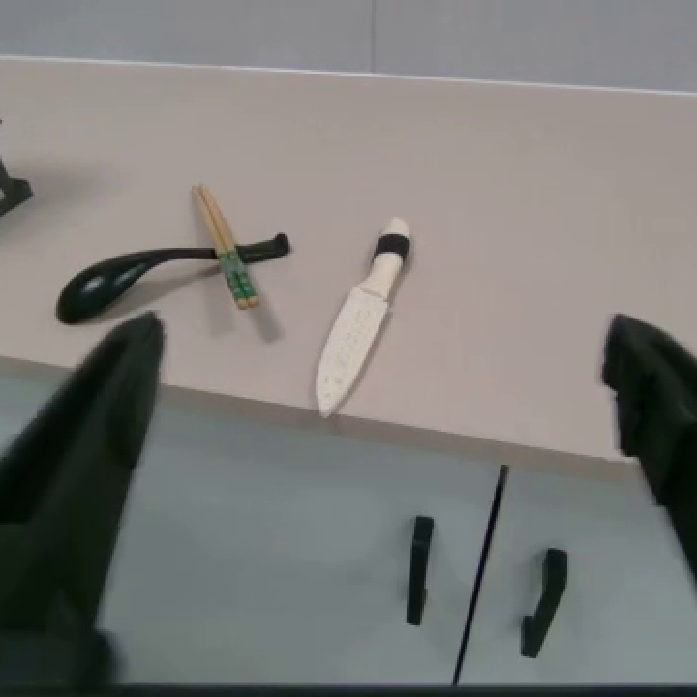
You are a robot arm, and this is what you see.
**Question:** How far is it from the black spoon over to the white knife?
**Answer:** ~15.4 cm

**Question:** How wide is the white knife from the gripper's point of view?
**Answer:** ~3.0 cm

